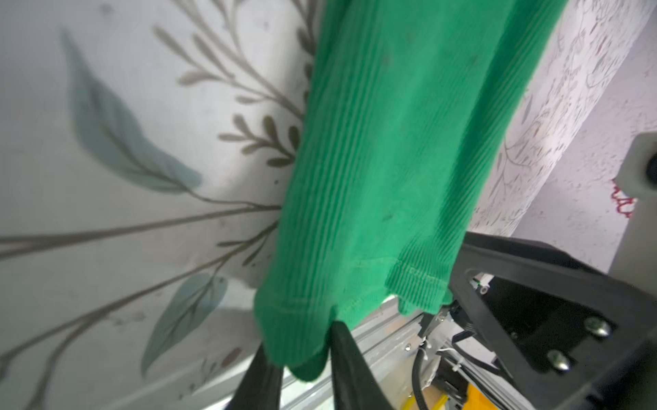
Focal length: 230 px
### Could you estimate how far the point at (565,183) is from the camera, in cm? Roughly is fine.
47 cm

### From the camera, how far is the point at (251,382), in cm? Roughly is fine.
6 cm

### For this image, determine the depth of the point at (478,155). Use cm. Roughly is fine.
10 cm

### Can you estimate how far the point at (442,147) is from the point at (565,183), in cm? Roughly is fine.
61 cm

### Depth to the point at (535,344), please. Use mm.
114 mm

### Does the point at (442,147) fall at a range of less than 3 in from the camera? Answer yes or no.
No

